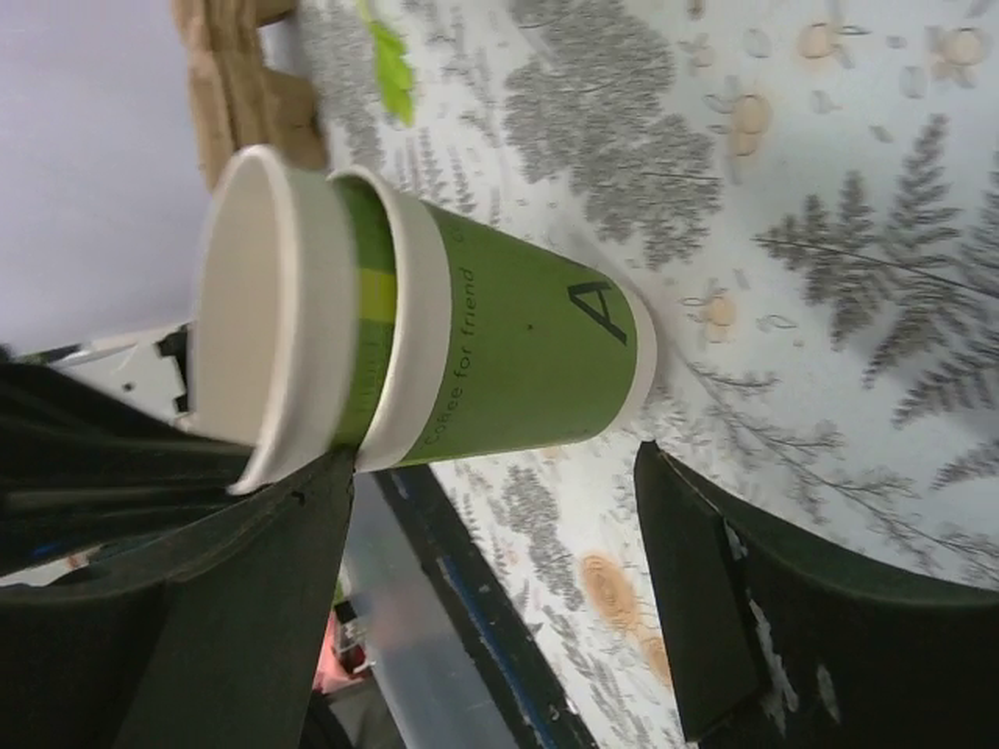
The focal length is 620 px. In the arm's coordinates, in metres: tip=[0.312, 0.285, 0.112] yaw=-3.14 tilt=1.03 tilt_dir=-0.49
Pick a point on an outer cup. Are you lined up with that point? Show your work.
Outer cup: pixel (523, 351)
Going straight down, the gripper lands at: (748, 366)
Offset right in the picture ≈ -0.021 m
Offset up in the picture ≈ 0.015 m
Picture right, in the arm's axes = (cos(yaw), sin(yaw)) = (cos(-3.14), sin(-3.14)) = (-1.000, -0.002)
Picture up, in the arm's axes = (-sin(yaw), cos(yaw)) = (0.002, -1.000)
Move = offset right × picture right + offset up × picture up = -0.021 × (-1.000, -0.002) + 0.015 × (0.002, -1.000) = (0.021, -0.015) m
New position = tip + move = (0.312, 0.285) + (0.021, -0.015) = (0.333, 0.270) m
Distance to move = √(0.021² + (-0.015)²) = 0.026 m
Lined up (within 0.02 m)? 0.026 ≥ 0.02, so no
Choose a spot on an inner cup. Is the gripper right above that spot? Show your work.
Inner cup: pixel (289, 312)
Going straight down, the gripper lands at: (748, 366)
Offset right in the picture ≈ -0.014 m
Offset up in the picture ≈ 0.042 m
Picture right, in the arm's axes = (cos(yaw), sin(yaw)) = (cos(-3.14), sin(-3.14)) = (-1.000, -0.002)
Picture up, in the arm's axes = (-sin(yaw), cos(yaw)) = (0.002, -1.000)
Move = offset right × picture right + offset up × picture up = -0.014 × (-1.000, -0.002) + 0.042 × (0.002, -1.000) = (0.014, -0.042) m
New position = tip + move = (0.312, 0.285) + (0.014, -0.042) = (0.326, 0.243) m
Distance to move = √(0.014² + (-0.042)²) = 0.044 m
Lined up (within 0.02 m)? 0.044 ≥ 0.02, so no
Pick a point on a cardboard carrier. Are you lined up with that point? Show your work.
Cardboard carrier: pixel (234, 78)
Going straight down, the gripper lands at: (748, 366)
Offset right in the picture ≈ -0.364 m
Offset up in the picture ≈ 0.087 m
Picture right, in the arm's axes = (cos(yaw), sin(yaw)) = (cos(-3.14), sin(-3.14)) = (-1.000, -0.002)
Picture up, in the arm's axes = (-sin(yaw), cos(yaw)) = (0.002, -1.000)
Move = offset right × picture right + offset up × picture up = -0.364 × (-1.000, -0.002) + 0.087 × (0.002, -1.000) = (0.364, -0.086) m
New position = tip + move = (0.312, 0.285) + (0.364, -0.086) = (0.676, 0.199) m
Distance to move = √(0.364² + (-0.086)²) = 0.374 m
Lined up (within 0.02 m)? 0.374 ≥ 0.02, so no
